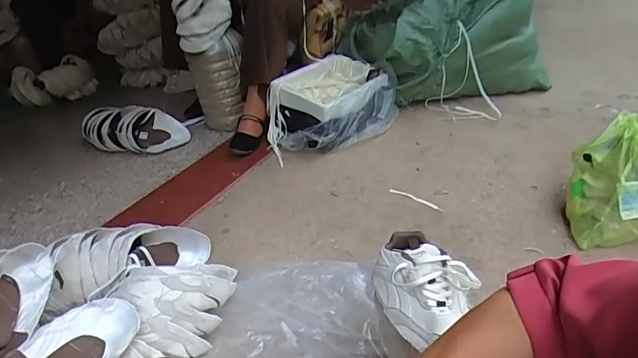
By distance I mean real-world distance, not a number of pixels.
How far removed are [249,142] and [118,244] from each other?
1.877 feet

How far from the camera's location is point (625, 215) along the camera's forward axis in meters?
0.988

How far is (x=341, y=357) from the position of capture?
2.742ft

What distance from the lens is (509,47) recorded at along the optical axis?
5.170ft

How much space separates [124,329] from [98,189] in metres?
0.700

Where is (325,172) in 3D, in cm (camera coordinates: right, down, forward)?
(1.9, -1.9, 132.2)

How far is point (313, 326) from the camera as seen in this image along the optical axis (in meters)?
0.891

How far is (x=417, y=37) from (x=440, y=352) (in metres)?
1.237

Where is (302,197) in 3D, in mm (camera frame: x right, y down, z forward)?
(-45, 50, 1224)

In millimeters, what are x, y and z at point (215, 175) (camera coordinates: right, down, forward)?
(-295, -9, 1287)

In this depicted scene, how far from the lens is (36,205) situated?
130.5 cm

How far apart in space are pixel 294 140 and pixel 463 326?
1.066m

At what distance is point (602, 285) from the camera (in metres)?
0.330

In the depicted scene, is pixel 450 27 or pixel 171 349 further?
pixel 450 27

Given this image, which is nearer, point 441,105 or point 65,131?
point 441,105

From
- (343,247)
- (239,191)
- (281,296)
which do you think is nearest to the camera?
(281,296)

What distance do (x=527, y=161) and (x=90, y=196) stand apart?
1291 millimetres

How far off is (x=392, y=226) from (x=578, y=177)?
455 millimetres

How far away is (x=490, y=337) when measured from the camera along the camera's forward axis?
1.133 ft

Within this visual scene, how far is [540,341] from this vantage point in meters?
0.350

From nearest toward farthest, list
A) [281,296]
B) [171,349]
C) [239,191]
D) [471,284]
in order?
[471,284] < [171,349] < [281,296] < [239,191]

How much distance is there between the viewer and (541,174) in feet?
4.222
